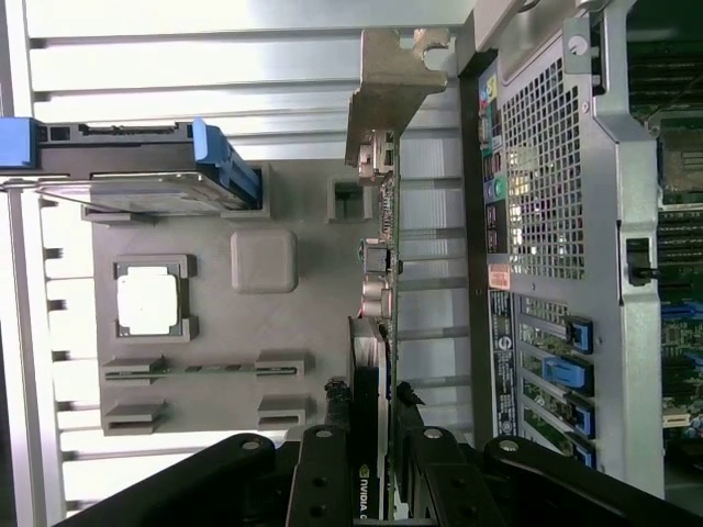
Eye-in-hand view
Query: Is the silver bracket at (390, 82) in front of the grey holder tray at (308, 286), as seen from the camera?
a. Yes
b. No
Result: a
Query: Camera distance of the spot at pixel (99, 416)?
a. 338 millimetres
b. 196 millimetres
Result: a
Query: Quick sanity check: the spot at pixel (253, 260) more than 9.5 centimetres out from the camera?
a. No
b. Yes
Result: b
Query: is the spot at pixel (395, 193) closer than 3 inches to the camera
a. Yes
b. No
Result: b
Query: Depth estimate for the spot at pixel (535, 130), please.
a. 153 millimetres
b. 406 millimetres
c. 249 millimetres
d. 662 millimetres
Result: c
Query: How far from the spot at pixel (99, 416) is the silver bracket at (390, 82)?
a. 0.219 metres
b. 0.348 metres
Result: b
